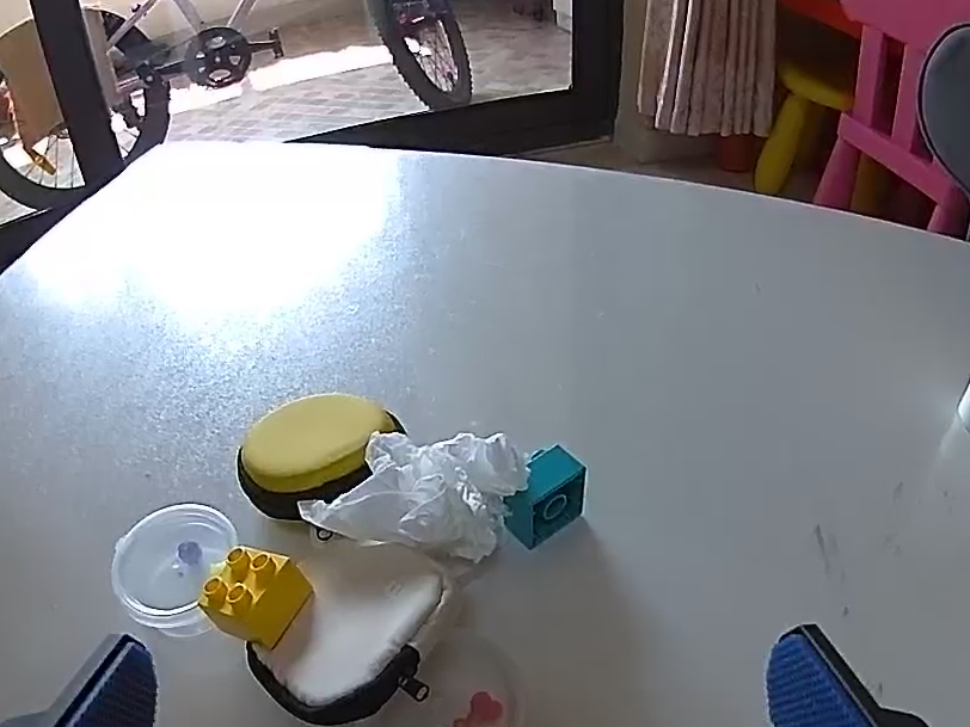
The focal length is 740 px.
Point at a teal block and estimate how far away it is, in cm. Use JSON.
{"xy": [547, 503], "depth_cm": 30.6}
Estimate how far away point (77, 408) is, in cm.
40.6
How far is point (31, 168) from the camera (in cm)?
146.8
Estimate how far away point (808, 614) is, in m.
0.281
